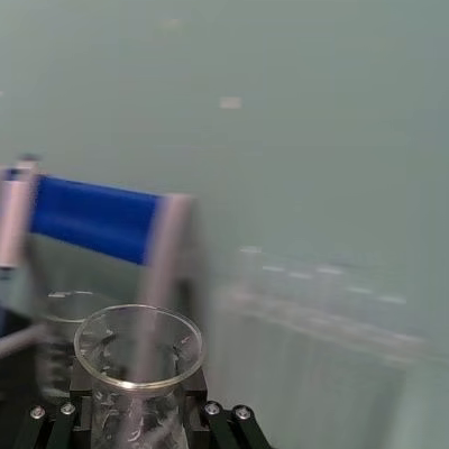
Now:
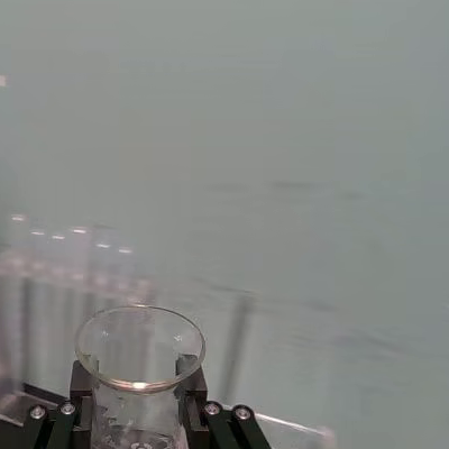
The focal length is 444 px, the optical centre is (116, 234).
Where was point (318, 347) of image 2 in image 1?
out of view
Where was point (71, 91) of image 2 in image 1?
[318, 112]
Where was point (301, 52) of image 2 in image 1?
out of view
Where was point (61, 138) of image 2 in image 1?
[300, 164]
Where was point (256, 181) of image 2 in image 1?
out of view
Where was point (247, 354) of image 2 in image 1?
out of view
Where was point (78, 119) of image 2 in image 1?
[323, 143]
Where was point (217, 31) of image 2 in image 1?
out of view
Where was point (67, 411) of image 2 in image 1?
on the gripper
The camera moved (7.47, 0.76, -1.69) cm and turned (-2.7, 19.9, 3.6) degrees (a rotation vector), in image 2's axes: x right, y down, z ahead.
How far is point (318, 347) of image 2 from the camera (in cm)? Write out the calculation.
Same point in image 1: out of view, so can't triangulate
Depth by eye ~ 40.7 cm
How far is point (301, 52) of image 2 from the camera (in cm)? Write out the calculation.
Same point in image 1: out of view, so can't triangulate
Depth by eye ~ 35.7 cm
